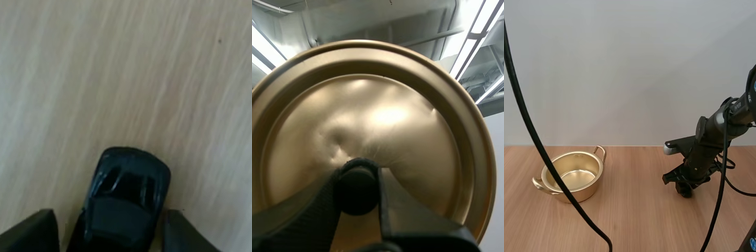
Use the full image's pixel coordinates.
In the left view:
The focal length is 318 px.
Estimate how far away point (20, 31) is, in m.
0.125
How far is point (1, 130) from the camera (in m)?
0.125
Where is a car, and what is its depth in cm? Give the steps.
Position in the image: (121, 201)
Edges: (75, 223), (149, 249)
Span in pixels = sqrt((149 - 75)^2 + (249 - 223)^2) = 78 px
Actual span: about 2.8 cm
Distance = focal length * actual span / span in pixels = 318 * 2.8 / 78 = 11.4 cm
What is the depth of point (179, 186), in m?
0.127
